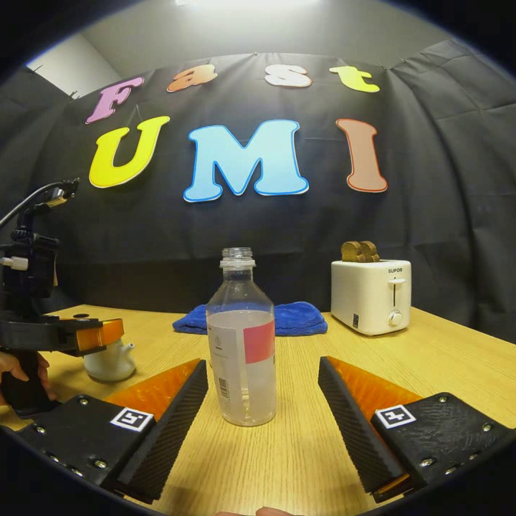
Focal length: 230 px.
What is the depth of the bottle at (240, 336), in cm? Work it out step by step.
Real size: about 5.3 cm
Endpoints: (208, 339), (274, 334)
Apparent size = sqrt((274 - 208)^2 + (339 - 334)^2) = 66 px
Distance = focal length * real size / apparent size = 230 * 5.3 / 66 = 18.5 cm
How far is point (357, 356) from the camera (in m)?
0.33
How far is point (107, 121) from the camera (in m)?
0.60
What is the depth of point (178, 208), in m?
0.60
